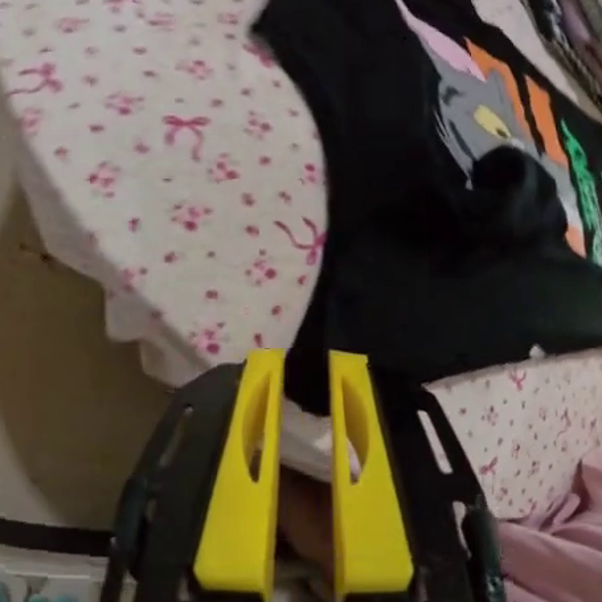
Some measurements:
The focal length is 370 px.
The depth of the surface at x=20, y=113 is 0.153 metres.
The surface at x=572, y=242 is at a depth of 0.369 metres.
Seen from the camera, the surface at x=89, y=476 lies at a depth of 0.771 metres.
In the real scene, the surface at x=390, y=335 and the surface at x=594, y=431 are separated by 0.365 metres, point to point.
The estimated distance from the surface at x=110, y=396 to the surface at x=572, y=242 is 0.965 metres.
